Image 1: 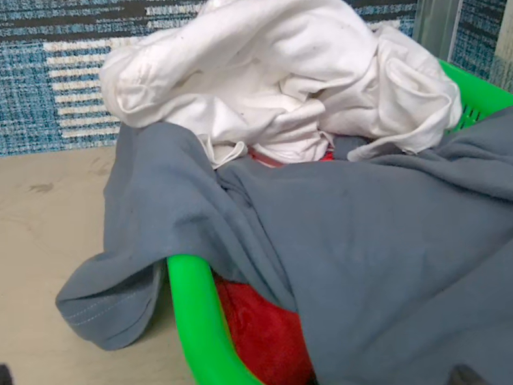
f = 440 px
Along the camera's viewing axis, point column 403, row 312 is 19.6 cm out.
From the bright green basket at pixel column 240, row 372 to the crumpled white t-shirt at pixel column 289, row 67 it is 20.2 cm.
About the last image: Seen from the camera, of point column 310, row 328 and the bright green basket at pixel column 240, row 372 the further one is point column 310, row 328.
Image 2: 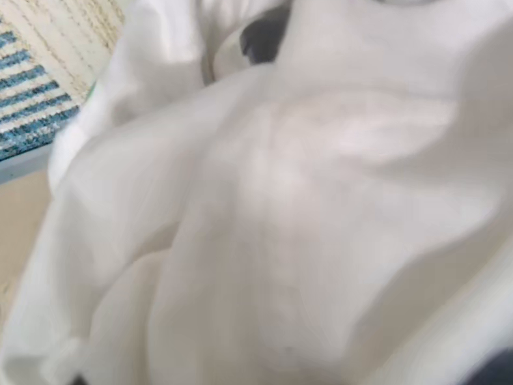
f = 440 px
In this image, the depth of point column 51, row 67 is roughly 23.3 cm.
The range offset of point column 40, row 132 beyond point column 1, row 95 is 3.8 cm.
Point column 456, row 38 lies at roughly 10.1 cm from the camera.
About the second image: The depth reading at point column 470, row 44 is 10.1 cm.
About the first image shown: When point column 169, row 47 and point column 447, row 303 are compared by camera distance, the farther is point column 169, row 47.
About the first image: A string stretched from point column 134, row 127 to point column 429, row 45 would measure 36.7 cm.
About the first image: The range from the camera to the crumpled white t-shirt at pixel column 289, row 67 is 30.0 cm.
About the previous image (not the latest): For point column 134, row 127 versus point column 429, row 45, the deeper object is point column 429, row 45.
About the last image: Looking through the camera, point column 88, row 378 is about 8.0 cm away.
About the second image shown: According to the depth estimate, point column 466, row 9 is 10.2 cm from the camera.
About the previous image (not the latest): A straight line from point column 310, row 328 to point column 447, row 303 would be 5.9 cm long.
